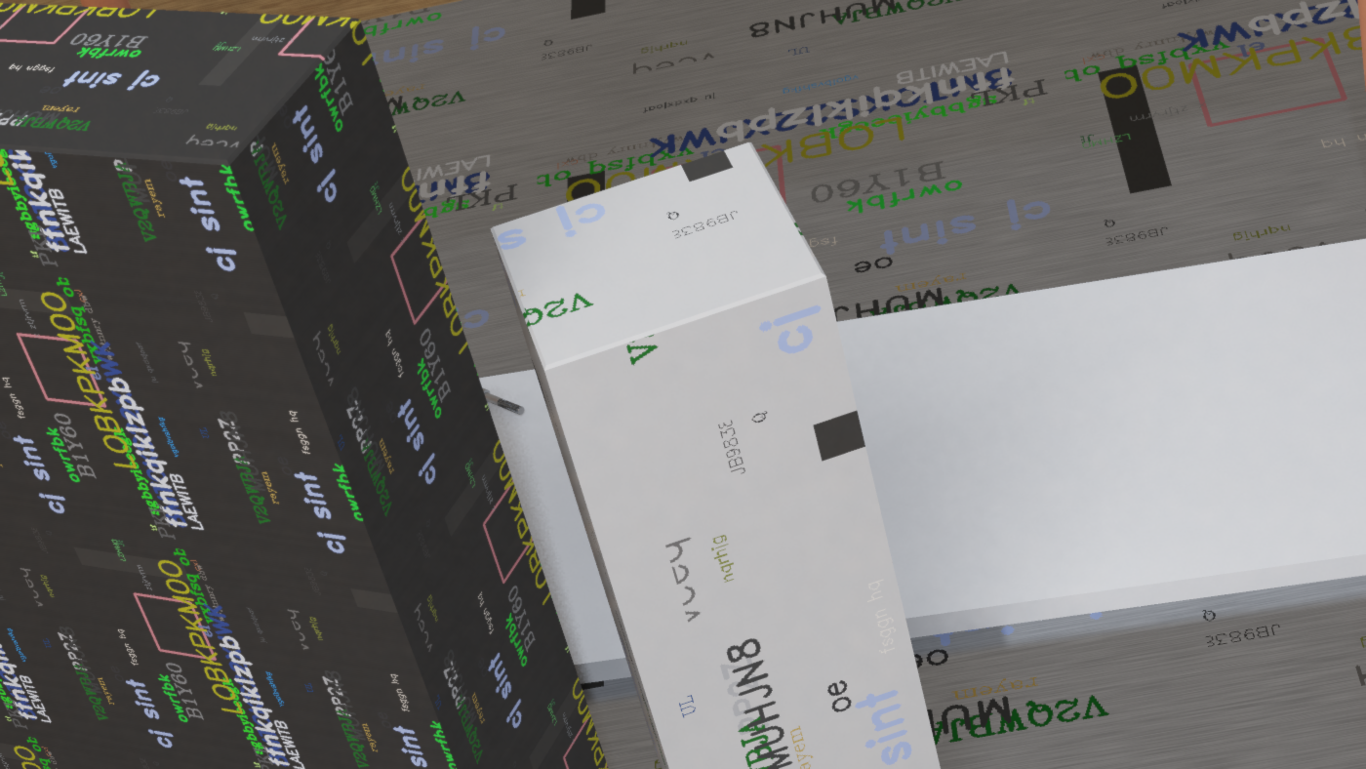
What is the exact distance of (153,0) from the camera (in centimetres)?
271.6

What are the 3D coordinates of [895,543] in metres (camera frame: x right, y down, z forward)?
(0.065, 0.049, 0.874)

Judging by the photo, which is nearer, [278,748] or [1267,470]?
[278,748]

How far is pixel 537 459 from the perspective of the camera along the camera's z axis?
3.109 ft

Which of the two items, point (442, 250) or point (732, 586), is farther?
point (442, 250)

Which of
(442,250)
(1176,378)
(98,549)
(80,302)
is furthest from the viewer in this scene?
(442,250)

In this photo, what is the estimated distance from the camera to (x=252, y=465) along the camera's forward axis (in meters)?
0.634

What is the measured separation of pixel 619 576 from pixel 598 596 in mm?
174

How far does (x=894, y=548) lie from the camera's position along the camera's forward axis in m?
0.872

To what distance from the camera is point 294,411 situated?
2.020ft

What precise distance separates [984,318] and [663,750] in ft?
0.855

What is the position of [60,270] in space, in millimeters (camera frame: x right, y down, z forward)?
(-136, -25, 618)

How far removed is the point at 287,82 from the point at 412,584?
12.5cm

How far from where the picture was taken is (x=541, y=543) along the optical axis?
0.912 m

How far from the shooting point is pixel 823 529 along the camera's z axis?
2.365 feet

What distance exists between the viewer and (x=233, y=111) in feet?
1.934

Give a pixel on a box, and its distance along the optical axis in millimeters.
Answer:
(721, 469), 702 millimeters

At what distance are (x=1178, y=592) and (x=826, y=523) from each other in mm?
162
